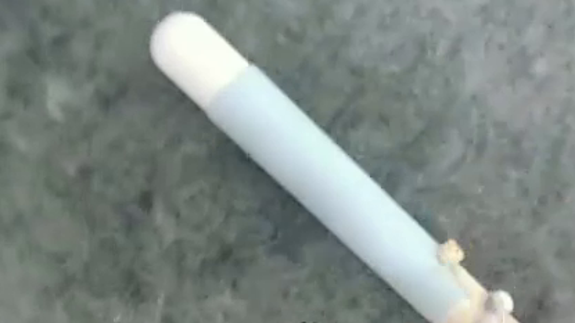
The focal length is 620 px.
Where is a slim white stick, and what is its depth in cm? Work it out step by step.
Pixel: (240, 99)
Edge pixels: (334, 232), (377, 185)
Apparent size = √((377 − 334)² + (232 − 185)²) = 64 px
True size ≈ 1.2 cm
Depth = focal length × true size ÷ apparent size = 620 × 1.2 ÷ 64 = 11.6 cm
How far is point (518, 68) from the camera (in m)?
0.113
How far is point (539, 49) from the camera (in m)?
0.113
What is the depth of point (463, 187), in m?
0.119
